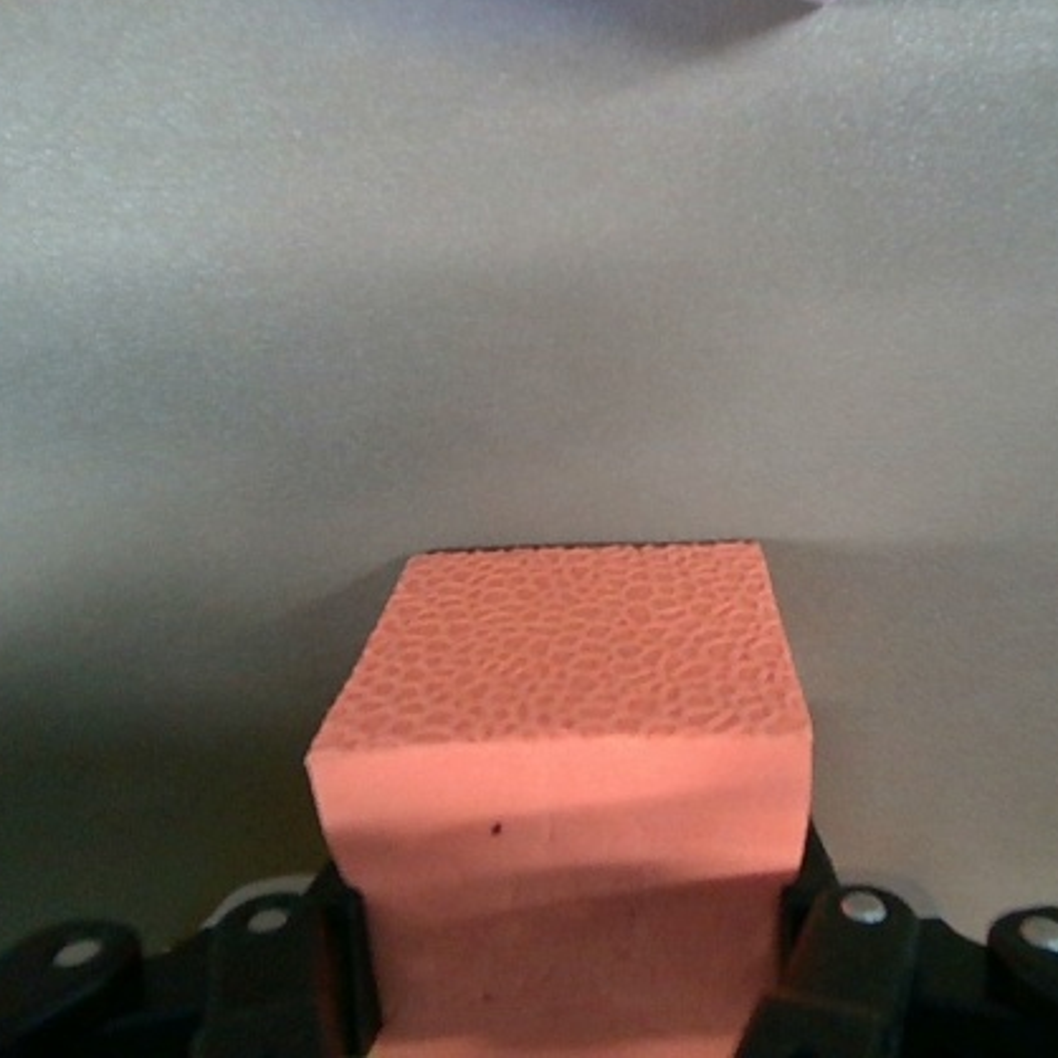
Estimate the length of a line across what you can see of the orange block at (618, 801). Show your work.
Physical span ≈ 5.8 cm
Opposite edges: (317, 801), (808, 801)
Span in the image = 808 − 317 = 491 px
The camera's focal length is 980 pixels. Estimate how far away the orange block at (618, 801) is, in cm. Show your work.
Depth = focal length × physical span / span in the image = 980 × 5.8 / 491 = 11.6 cm
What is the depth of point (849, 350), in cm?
16.0
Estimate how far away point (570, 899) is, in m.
0.12
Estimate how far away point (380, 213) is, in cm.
15.4
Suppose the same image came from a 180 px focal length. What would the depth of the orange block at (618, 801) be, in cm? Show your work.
Depth = focal length × physical span / span in the image = 180 × 5.8 / 491 = 2.1 cm
